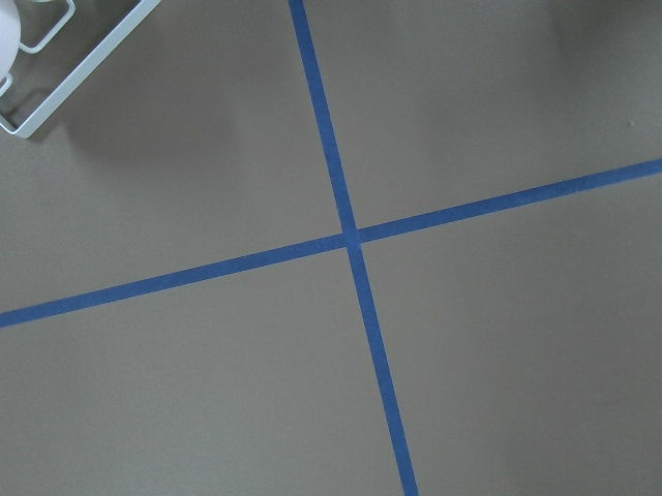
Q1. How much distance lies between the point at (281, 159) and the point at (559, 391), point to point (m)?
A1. about 0.251 metres

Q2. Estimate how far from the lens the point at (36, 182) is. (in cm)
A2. about 33.4 centimetres

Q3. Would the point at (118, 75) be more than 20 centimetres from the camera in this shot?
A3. yes

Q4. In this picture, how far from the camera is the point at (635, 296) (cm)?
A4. about 33.3 centimetres

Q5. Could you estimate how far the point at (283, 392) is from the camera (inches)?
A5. about 13.2 inches

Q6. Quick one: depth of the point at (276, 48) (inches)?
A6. about 13.1 inches

